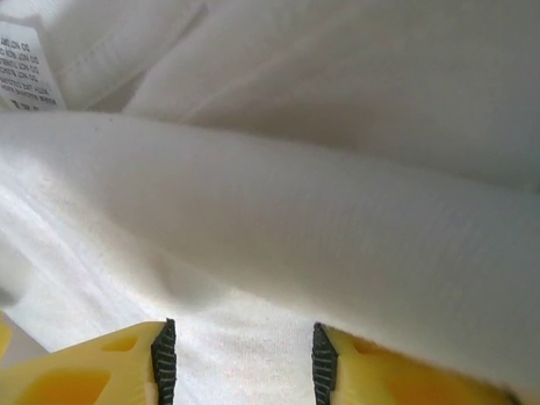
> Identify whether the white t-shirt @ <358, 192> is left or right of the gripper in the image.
right
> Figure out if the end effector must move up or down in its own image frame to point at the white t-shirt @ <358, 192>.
up
